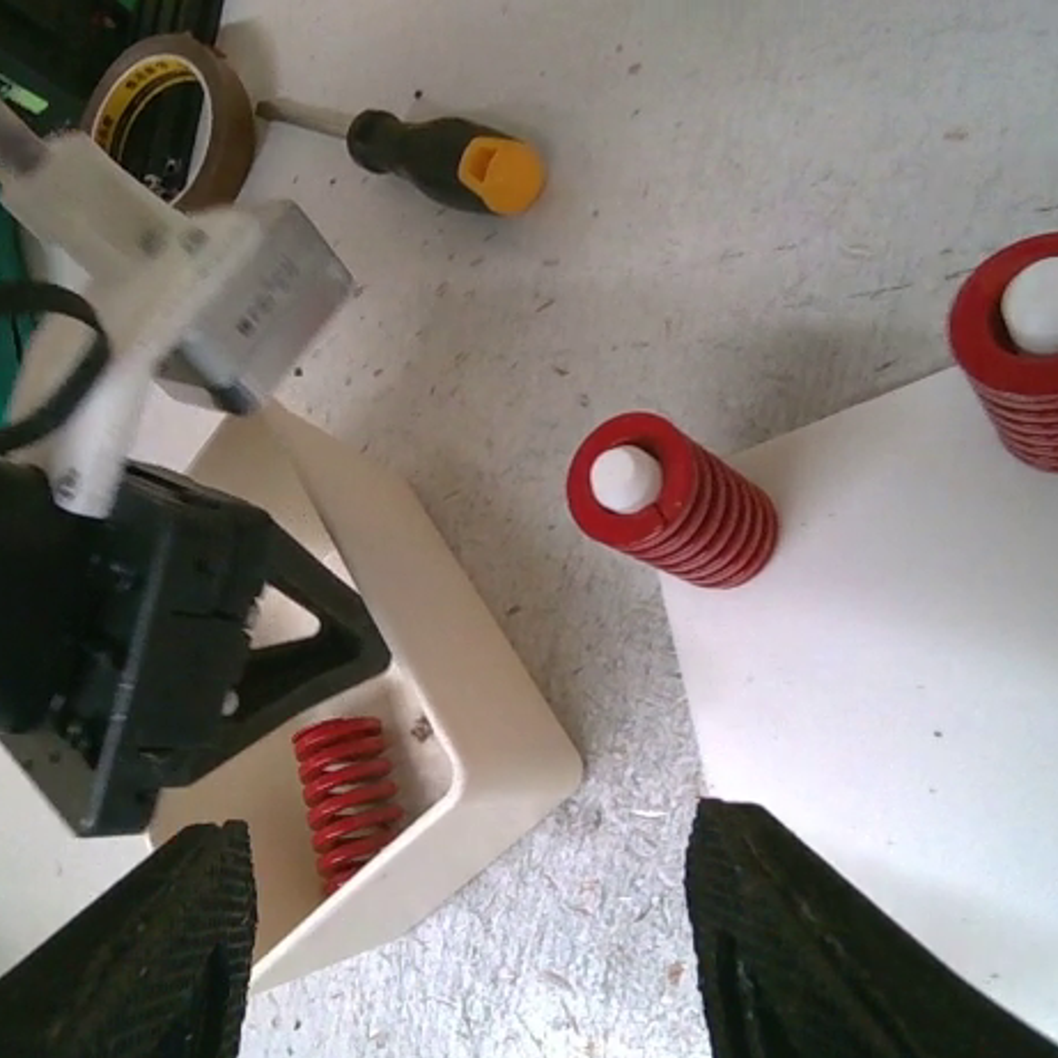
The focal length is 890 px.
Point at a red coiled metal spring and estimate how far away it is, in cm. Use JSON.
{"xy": [352, 804], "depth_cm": 27.8}
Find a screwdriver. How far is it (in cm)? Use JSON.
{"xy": [460, 161], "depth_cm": 29.8}
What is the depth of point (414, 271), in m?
0.340
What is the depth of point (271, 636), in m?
0.336
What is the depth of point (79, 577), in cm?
18.4
